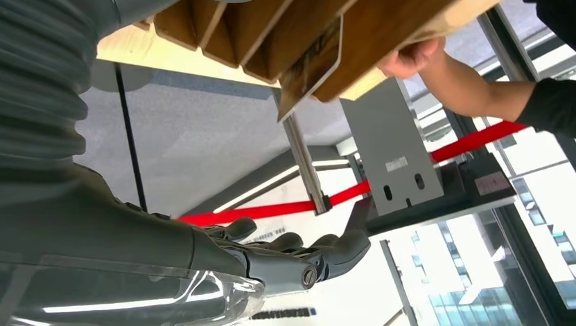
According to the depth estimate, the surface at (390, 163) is 37.5 inches from the camera.
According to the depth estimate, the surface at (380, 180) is 38.0 inches from the camera.
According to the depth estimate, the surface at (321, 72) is 5.8 inches from the camera.
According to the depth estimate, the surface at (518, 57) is 31.2 inches from the camera.
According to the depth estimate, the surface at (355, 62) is 7.3 inches from the camera.
